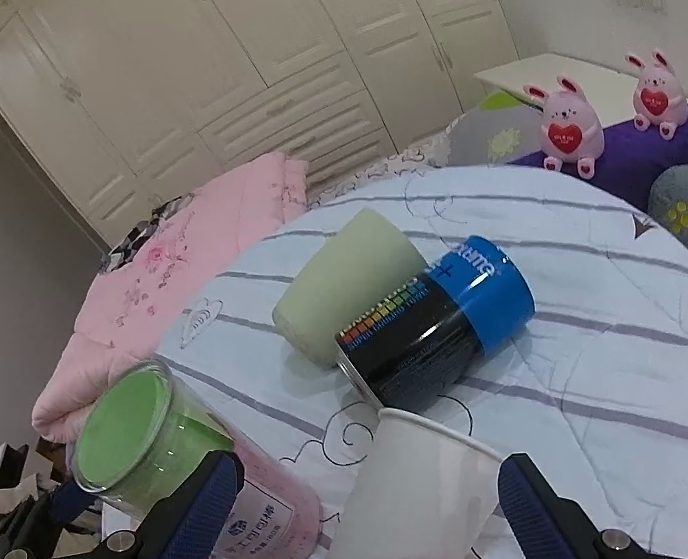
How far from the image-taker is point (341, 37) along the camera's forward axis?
1.603 meters

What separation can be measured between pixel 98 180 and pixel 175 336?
181.9cm

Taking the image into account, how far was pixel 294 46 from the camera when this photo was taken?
1.603 m

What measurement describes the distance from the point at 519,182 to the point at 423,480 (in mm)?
305

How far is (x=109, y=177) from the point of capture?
1.789 metres

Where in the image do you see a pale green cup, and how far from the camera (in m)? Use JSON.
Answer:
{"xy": [346, 291], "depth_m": 0.260}

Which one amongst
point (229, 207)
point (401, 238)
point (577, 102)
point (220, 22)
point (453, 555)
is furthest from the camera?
point (220, 22)

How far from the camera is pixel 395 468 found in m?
0.145

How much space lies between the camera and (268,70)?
1.652 m

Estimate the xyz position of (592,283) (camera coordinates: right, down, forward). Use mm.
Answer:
(164, -3, 235)

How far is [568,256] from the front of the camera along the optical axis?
0.858ft

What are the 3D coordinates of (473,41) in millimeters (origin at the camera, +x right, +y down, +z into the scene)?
(583, -1169, 1641)

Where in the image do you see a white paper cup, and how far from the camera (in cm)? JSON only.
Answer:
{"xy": [406, 521], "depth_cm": 13.3}

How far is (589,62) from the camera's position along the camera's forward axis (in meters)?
1.170

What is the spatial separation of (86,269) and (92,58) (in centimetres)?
212.3

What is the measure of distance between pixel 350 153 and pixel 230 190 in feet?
2.562

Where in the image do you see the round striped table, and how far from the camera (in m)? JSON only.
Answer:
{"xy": [636, 363], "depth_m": 0.181}

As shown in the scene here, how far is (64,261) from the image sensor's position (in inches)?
110.59

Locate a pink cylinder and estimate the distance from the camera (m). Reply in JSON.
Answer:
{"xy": [274, 521], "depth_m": 0.171}

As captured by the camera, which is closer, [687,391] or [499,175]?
[687,391]

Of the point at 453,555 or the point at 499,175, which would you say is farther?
the point at 499,175
